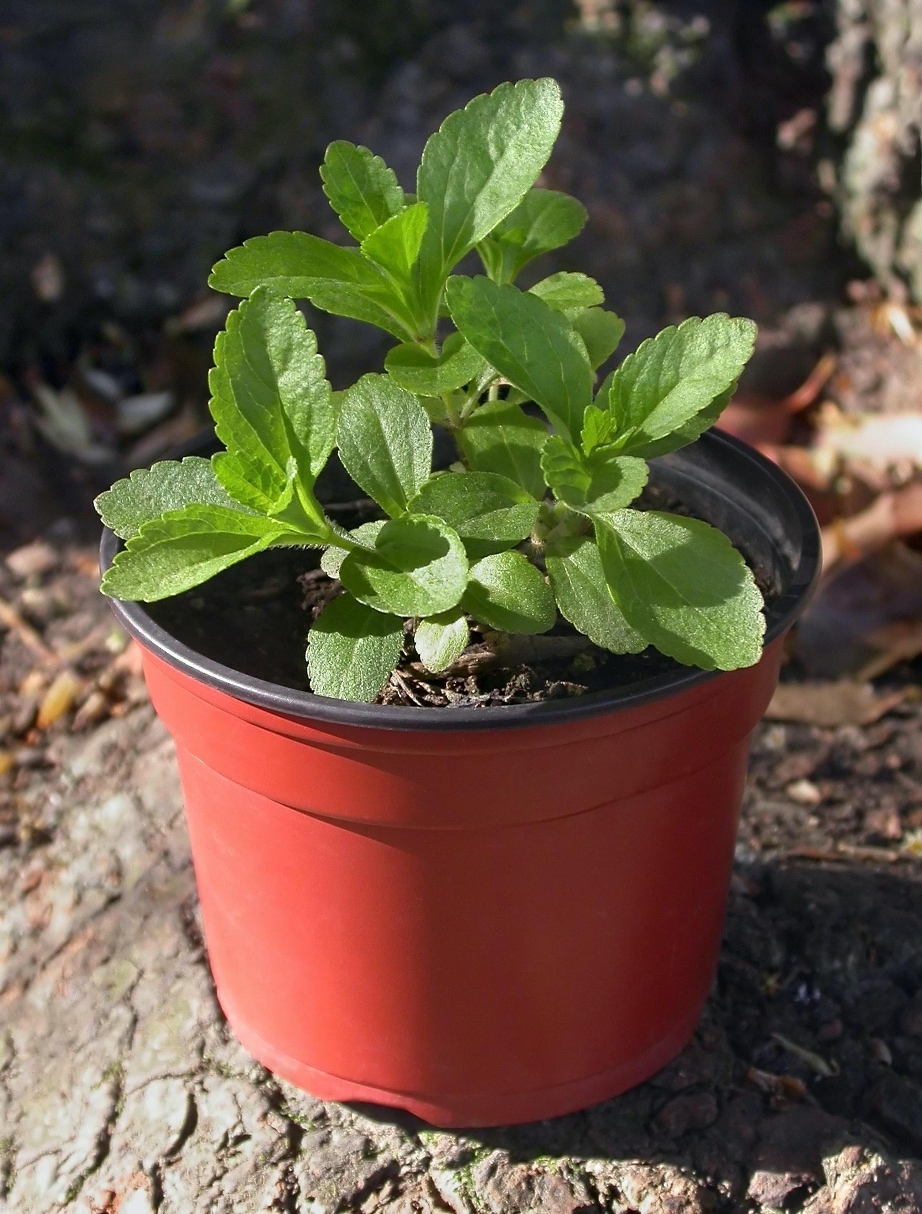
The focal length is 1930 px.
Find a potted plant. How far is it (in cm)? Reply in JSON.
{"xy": [490, 554], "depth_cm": 34.8}
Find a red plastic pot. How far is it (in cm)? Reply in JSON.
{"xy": [477, 857], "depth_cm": 35.8}
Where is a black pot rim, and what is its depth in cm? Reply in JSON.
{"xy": [497, 712], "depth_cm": 33.3}
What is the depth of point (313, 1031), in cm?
39.9
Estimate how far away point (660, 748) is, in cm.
35.3
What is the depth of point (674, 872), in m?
0.380
